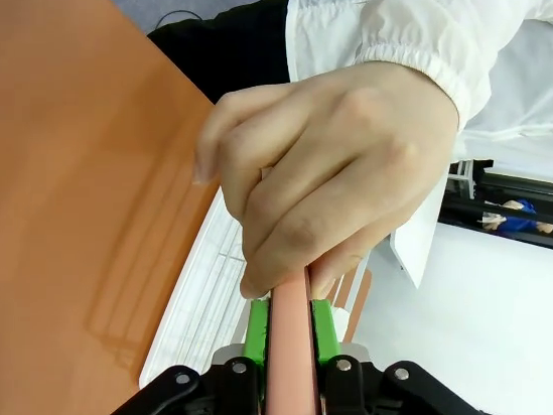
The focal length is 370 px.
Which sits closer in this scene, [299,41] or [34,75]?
[34,75]

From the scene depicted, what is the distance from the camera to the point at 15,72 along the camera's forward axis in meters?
0.28

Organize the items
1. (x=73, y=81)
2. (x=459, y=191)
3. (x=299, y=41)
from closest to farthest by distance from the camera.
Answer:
(x=73, y=81) < (x=299, y=41) < (x=459, y=191)

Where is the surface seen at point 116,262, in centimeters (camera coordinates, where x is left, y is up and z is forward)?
(19.4, -6.5, 41.0)

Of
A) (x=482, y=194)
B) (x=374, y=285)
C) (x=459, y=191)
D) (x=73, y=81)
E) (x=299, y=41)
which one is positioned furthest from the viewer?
(x=482, y=194)

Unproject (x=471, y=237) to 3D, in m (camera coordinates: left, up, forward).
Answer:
(-0.961, -0.139, 1.621)

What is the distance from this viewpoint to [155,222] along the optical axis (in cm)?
45.2

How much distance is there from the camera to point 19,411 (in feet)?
0.99

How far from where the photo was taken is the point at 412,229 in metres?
1.32

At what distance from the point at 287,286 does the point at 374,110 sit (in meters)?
0.09

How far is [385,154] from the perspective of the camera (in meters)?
0.15

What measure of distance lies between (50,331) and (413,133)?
40.6cm

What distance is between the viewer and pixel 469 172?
3.27 metres

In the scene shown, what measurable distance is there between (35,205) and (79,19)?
0.670ft

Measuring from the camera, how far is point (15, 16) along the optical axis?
0.26 meters

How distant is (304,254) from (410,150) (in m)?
0.06

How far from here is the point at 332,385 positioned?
90 mm

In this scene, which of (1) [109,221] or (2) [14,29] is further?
(1) [109,221]

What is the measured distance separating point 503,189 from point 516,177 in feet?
1.11

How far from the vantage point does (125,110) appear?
1.290 feet

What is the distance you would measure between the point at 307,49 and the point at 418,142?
1.568ft

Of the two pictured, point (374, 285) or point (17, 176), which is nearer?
point (17, 176)

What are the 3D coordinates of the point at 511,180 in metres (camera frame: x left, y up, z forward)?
(-2.912, 0.363, 3.894)
